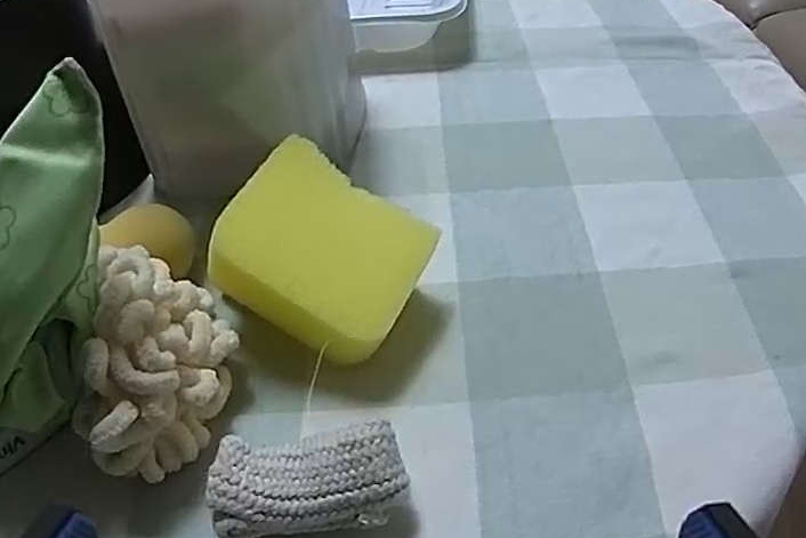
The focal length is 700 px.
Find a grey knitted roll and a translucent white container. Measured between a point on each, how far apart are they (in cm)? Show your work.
Grey knitted roll: pixel (309, 472), depth ≈ 18.0 cm
Translucent white container: pixel (230, 32), depth ≈ 23.2 cm
Difference across the image ≈ 14.6 cm
Depth difference = 23.2 - 18.0 = 5.2 cm
Straight-line distance = √(difference across the image² + depth difference²) = √(14.6² + 5.2²) = 15.5 cm
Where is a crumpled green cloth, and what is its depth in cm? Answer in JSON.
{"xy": [7, 261], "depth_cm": 15.5}
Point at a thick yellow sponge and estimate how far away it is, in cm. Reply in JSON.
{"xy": [321, 249], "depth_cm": 21.6}
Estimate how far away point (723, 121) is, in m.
0.308
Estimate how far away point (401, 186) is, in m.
0.291
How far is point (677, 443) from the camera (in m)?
0.197
